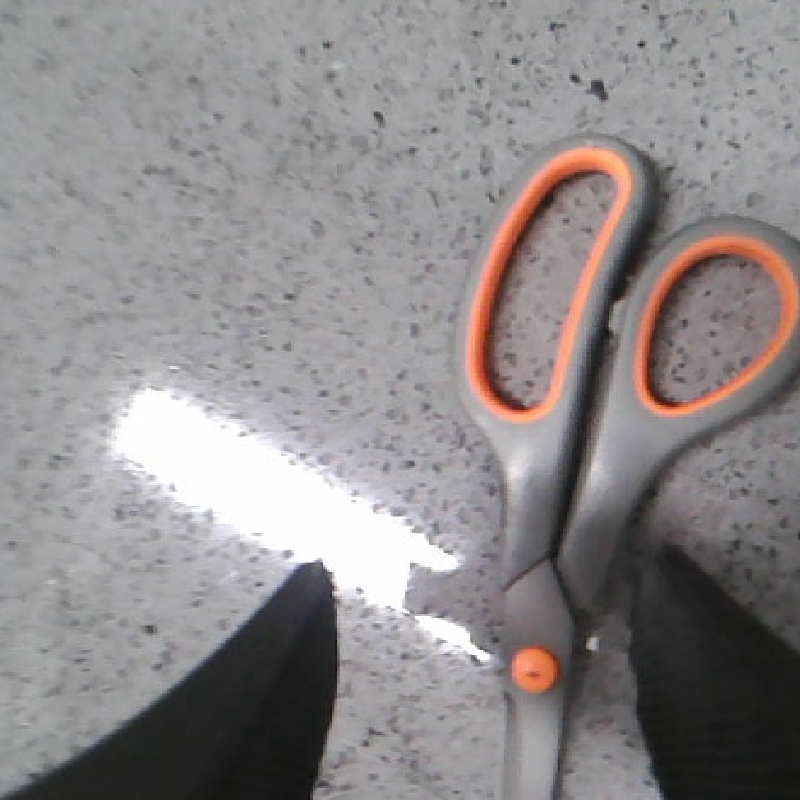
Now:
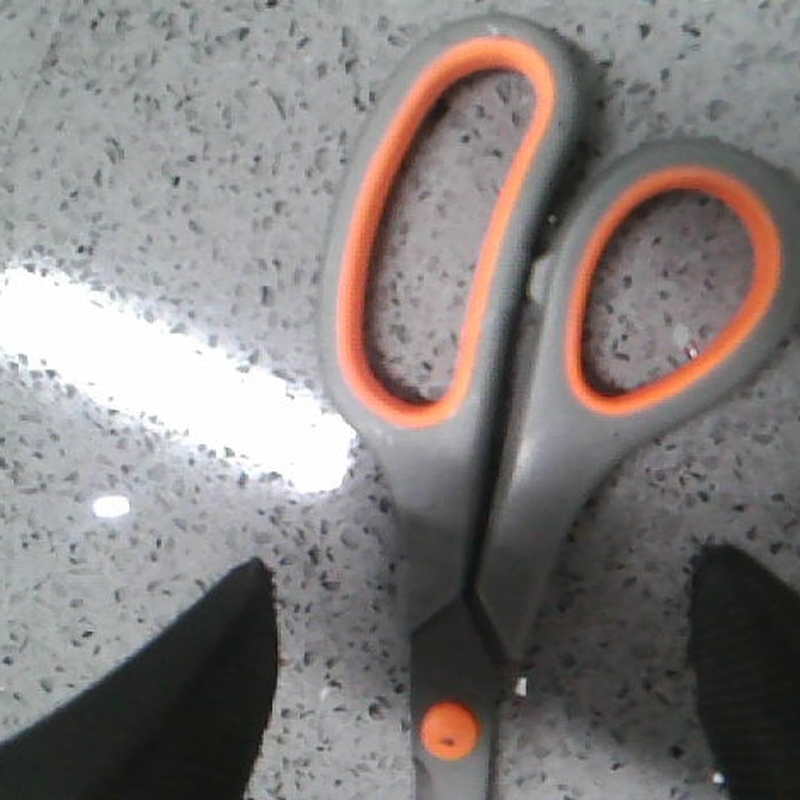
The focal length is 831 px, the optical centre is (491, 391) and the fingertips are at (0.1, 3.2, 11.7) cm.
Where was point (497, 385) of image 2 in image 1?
[582, 396]
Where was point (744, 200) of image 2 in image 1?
[773, 261]
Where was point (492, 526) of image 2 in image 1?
[574, 505]
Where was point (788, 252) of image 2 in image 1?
out of view
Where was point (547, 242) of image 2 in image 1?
[623, 291]
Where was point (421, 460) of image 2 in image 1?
[521, 449]
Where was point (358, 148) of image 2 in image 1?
[489, 226]
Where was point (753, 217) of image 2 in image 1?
[779, 274]
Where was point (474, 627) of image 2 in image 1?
[557, 584]
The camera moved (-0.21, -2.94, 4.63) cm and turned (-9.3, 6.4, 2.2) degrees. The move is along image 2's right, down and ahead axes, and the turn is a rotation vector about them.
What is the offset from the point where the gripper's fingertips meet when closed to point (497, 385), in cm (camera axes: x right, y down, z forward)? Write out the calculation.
Match in image 1: (582, 396)
Lens distortion: small
Corrected for the turn = (582, 396) rotated by (9.3, -6.4, -2.2) degrees = (487, 259)
Shift in y = 259 - 385 = -126 px
Pixels from centre = 259 - 391 = -132 px
Depth = (focal length * move down - pixels from centre * move ahead) / shift = (831 * (-2.94) - (-132) * 4.63) / (-126) = (-2443.14 - (-611.16)) / (-126) = -1831.98 / (-126) = 14.5 cm
Right of the camera = (x - centre x) * depth / focal length = (497 - 491) * 14.5 / 831 = 0.1 cm
Down from the camera = (y - centre y) * depth / focal length = (385 - 391) * 14.5 / 831 = -0.1 cm
Offset = (right, down, depth) - fingertips = (0.1, -0.1, 14.5) - (0.1, 3.2, 11.7) = (0.0, -3.3, 2.8) cm
Between the fingers? no
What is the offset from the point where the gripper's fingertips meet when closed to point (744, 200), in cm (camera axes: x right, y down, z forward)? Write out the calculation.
Match in image 1: (773, 261)
Lens distortion: small
Corrected for the turn = (773, 261) rotated by (9.3, -6.4, -2.2) degrees = (674, 115)
Shift in y = 115 - 200 = -85 px
Pixels from centre = 115 - 391 = -276 px
Depth = (focal length * move down - pixels from centre * move ahead) / shift = (831 * (-2.94) - (-276) * 4.63) / (-85) = (-2443.14 - (-1277.88)) / (-85) = -1165.26 / (-85) = 13.7 cm
Right of the camera = (x - centre x) * depth / focal length = (744 - 491) * 13.7 / 831 = 4.2 cm
Down from the camera = (y - centre y) * depth / focal length = (200 - 391) * 13.7 / 831 = -3.1 cm
Offset = (right, down, depth) - fingertips = (4.2, -3.1, 13.7) - (0.1, 3.2, 11.7) = (4.1, -6.3, 2.0) cm
Between the fingers? no
